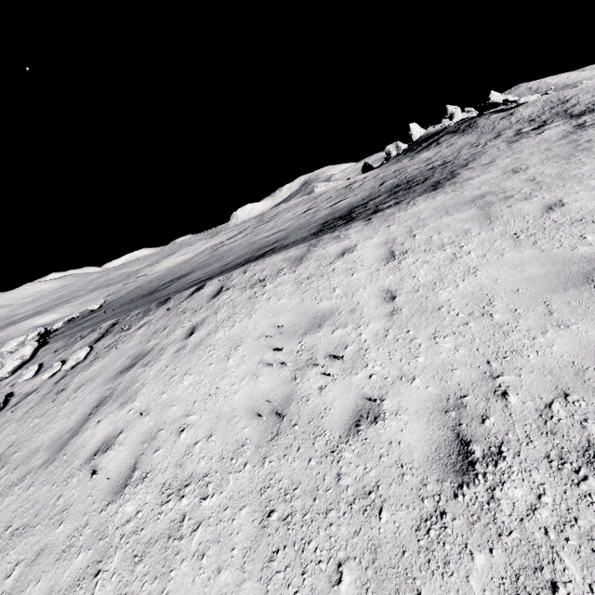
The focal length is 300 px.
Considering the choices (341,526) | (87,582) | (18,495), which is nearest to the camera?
(341,526)

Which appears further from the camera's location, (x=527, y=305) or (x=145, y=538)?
(x=527, y=305)

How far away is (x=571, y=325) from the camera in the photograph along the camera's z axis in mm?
3553

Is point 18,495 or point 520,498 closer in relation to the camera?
point 520,498

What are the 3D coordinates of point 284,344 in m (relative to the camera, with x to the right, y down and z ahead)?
(-0.23, 0.80, 5.09)

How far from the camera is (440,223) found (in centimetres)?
677

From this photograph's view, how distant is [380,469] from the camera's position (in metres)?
3.01

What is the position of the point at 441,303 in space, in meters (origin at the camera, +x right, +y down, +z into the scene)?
(2.26, 0.10, 4.69)

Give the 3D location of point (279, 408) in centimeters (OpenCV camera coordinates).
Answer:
(-25, 153, 410)

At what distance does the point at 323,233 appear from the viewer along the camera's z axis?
9453 millimetres

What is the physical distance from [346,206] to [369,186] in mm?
4890

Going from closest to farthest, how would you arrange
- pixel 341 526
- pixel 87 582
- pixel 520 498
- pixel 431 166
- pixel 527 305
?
pixel 520 498 → pixel 341 526 → pixel 87 582 → pixel 527 305 → pixel 431 166

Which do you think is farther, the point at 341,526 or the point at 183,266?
the point at 183,266

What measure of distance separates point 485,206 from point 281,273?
16.4ft

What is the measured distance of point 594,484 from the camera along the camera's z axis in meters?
2.35

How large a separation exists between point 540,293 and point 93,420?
24.7 feet

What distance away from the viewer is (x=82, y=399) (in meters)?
6.17

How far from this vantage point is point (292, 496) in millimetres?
3100

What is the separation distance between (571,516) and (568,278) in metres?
3.22

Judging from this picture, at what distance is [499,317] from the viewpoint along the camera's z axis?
4043 mm

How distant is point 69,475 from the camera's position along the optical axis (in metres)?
4.52

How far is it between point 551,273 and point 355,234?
14.1ft

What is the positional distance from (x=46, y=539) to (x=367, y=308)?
17.9 feet
